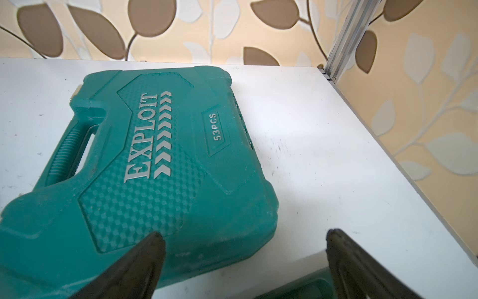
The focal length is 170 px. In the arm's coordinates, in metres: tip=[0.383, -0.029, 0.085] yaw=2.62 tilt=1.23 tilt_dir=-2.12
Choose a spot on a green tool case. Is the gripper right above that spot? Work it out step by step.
Green tool case: pixel (170, 176)
Spot straight below the gripper: (241, 271)
Offset right in the picture ≈ -0.064 m
Offset up in the picture ≈ 0.051 m
Picture right, in the arm's axes = (cos(yaw), sin(yaw)) = (cos(2.62), sin(2.62)) = (-0.867, 0.498)
Picture up, in the arm's axes = (-sin(yaw), cos(yaw)) = (-0.498, -0.867)
Move = offset right × picture right + offset up × picture up = -0.064 × (-0.867, 0.498) + 0.051 × (-0.498, -0.867) = (0.030, -0.076) m
New position = tip + move = (0.383, -0.029) + (0.030, -0.076) = (0.413, -0.105) m
Distance to move = √(0.030² + (-0.076)²) = 0.082 m
Lined up (within 0.02 m)? 0.082 ≥ 0.02, so no
